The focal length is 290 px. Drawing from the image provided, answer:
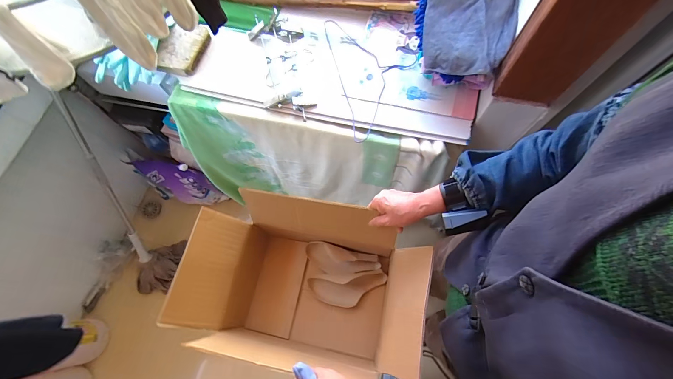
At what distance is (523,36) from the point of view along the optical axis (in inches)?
19.78

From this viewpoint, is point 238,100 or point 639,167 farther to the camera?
point 238,100

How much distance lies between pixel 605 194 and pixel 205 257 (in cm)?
65.7

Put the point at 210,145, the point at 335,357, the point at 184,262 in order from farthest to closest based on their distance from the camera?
1. the point at 210,145
2. the point at 335,357
3. the point at 184,262

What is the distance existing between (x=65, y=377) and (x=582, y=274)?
185.5cm

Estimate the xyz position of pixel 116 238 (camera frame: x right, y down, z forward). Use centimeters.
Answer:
(-108.7, 24.4, 144.3)

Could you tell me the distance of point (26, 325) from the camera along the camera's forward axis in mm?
548

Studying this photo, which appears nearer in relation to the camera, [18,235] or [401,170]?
[401,170]

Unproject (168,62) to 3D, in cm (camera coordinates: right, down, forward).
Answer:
(-44.9, -33.9, 78.0)

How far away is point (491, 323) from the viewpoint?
0.958ft

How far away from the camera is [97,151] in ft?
4.293

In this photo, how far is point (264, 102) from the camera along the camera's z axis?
2.471ft

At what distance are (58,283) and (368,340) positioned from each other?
4.736 feet

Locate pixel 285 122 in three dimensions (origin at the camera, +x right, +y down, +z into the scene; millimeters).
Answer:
(-128, -169, 737)

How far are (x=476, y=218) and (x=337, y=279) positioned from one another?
0.378 meters

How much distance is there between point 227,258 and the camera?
2.187ft

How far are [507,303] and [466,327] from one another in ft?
0.576

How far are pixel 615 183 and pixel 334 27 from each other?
31.89 inches

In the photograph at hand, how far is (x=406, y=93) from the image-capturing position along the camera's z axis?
726 mm

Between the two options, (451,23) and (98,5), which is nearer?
(98,5)

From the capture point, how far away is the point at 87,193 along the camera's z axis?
1.305 metres

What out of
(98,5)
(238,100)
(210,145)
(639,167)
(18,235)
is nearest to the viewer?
(639,167)

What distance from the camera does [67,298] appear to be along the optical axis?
1329 millimetres
